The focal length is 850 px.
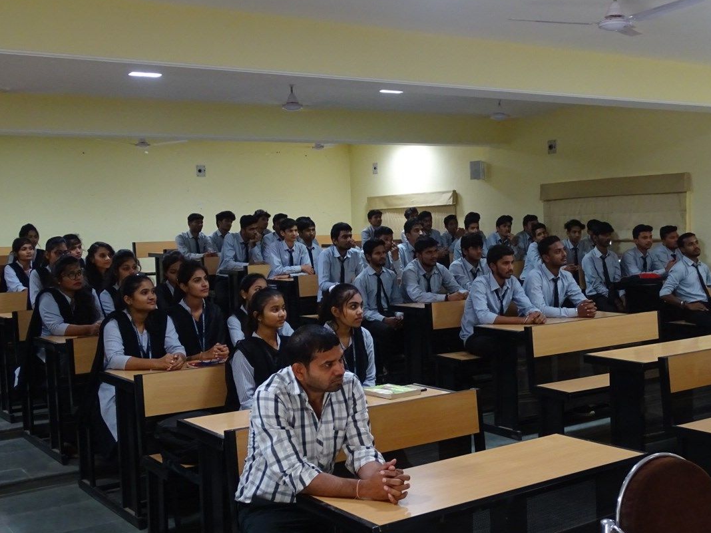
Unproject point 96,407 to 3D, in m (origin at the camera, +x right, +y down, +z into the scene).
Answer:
(-1.35, 0.74, 4.51)

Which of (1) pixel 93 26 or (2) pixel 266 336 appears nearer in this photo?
(2) pixel 266 336

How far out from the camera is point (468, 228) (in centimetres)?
1064

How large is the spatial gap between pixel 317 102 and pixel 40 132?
2.94m

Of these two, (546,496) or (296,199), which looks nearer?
(546,496)

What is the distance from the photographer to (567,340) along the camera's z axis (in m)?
5.33

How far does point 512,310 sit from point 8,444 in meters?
3.49

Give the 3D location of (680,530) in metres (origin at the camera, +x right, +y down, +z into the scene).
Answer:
(0.84, 0.69, 2.16)

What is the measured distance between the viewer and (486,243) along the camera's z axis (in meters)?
11.0

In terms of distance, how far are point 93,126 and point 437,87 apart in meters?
4.27

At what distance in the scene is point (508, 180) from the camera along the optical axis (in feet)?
38.2

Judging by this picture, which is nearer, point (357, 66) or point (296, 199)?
point (357, 66)

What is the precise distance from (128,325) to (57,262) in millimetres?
1360

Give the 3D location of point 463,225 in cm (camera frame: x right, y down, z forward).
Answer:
(160, -60, 1258)

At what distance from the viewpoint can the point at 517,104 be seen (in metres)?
10.1

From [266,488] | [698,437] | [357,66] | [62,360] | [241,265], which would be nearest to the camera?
[266,488]

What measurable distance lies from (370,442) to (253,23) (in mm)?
3729

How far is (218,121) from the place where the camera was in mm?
9819

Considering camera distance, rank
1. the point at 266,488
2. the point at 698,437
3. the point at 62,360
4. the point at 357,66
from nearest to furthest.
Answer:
the point at 266,488
the point at 698,437
the point at 62,360
the point at 357,66

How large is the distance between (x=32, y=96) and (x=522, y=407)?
20.2 ft

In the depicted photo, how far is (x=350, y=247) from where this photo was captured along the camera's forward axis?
8323mm

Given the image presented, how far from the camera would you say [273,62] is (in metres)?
5.79

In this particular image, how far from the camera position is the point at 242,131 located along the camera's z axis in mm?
9944
